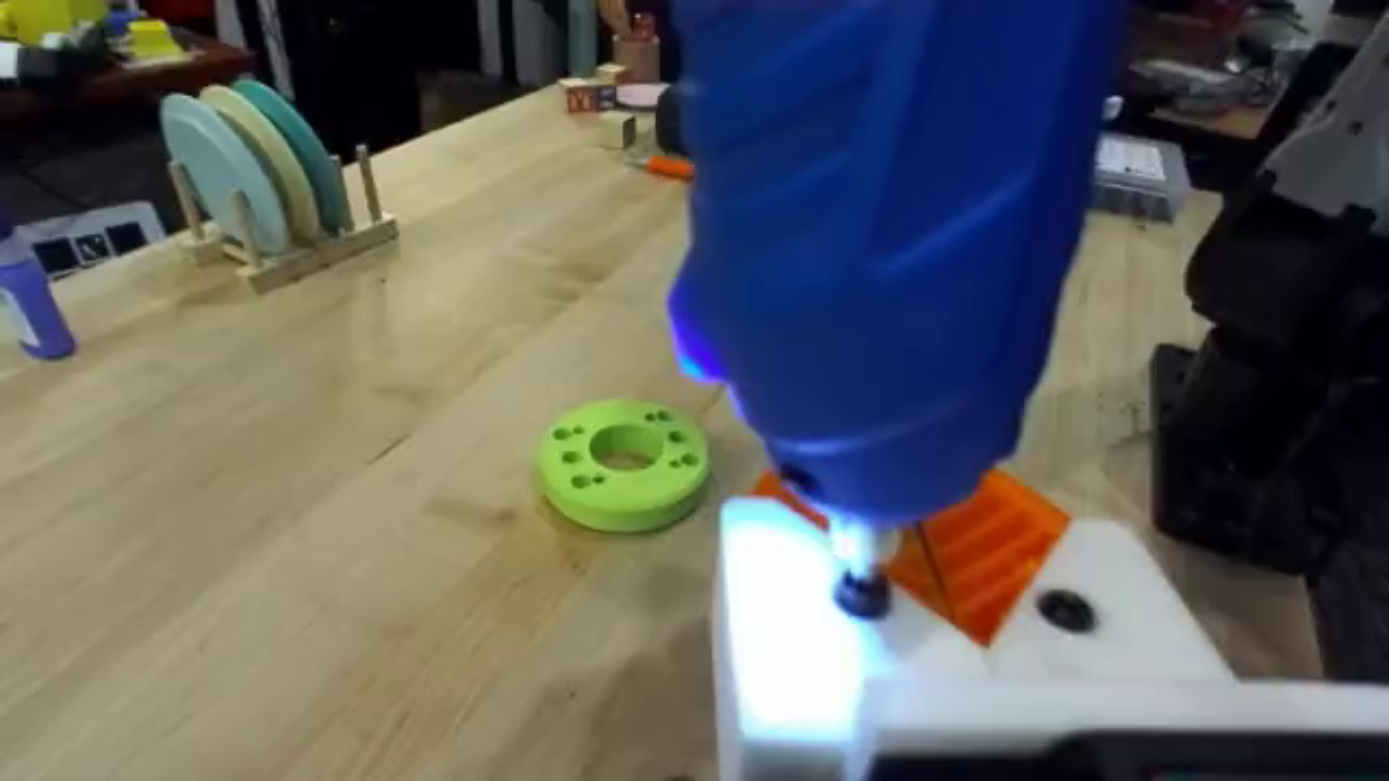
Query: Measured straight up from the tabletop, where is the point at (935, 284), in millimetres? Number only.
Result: 247
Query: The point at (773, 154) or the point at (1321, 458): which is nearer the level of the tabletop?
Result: point at (1321, 458)
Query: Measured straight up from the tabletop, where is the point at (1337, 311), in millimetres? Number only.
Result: 123
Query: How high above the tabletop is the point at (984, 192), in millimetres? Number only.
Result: 257
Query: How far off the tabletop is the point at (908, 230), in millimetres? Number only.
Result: 253
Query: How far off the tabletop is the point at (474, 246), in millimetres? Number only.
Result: 0
